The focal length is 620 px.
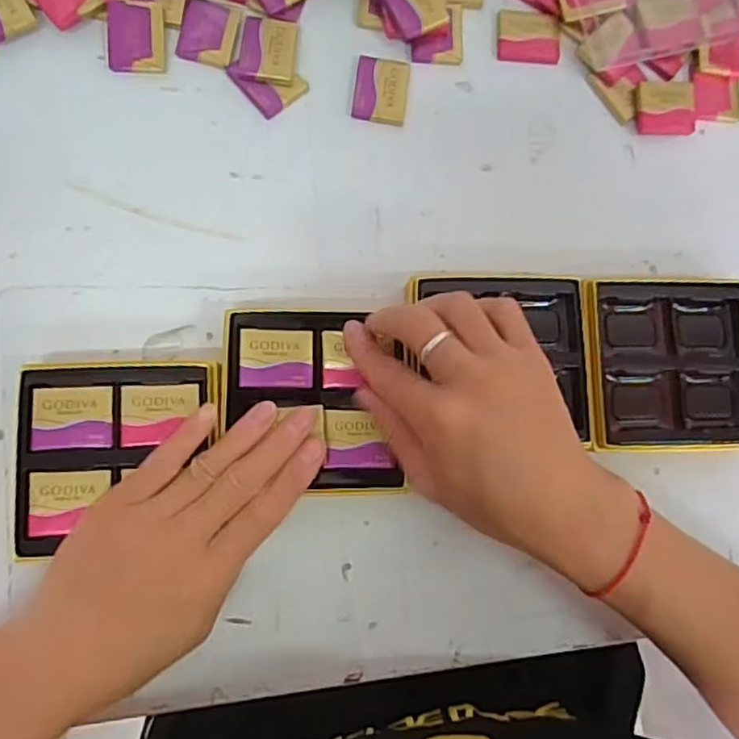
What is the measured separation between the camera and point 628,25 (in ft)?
1.259

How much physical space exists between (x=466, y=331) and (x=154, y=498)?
0.163m

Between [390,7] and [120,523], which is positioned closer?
[120,523]

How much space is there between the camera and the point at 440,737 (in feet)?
0.940

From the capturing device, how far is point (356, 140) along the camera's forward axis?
0.372 metres

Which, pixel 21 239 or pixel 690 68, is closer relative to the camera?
pixel 21 239

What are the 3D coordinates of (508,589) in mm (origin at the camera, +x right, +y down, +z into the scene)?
(78, 124, 351)

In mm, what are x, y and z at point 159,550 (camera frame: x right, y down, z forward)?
(-94, 81, 280)

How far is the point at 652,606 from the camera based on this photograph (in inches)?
10.88

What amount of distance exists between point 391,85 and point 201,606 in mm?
308

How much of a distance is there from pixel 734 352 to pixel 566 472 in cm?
15.4

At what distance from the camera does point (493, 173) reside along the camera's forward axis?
380 mm

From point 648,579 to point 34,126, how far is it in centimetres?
40.3

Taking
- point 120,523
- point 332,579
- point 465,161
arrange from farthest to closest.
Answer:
1. point 465,161
2. point 332,579
3. point 120,523

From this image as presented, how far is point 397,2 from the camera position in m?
0.367

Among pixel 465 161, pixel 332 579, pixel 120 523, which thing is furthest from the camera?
pixel 465 161

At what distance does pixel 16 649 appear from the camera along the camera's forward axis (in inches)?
10.45

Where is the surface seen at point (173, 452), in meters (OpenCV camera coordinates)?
(-0.094, 0.040, 0.301)

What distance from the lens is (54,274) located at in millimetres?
349

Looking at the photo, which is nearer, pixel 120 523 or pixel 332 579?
pixel 120 523

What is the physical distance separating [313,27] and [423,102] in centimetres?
8.2

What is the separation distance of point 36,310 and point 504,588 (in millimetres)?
304

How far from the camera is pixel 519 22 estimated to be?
0.389 metres
